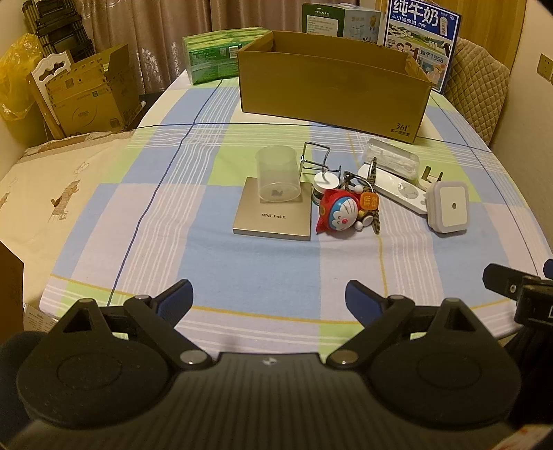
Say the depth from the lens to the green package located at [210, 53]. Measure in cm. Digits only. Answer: 52.1
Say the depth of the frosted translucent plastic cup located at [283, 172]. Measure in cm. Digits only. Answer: 31.5
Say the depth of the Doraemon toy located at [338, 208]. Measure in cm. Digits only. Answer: 26.1
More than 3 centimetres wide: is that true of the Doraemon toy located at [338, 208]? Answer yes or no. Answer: yes
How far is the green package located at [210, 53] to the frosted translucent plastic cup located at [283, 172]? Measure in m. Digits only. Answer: 0.433
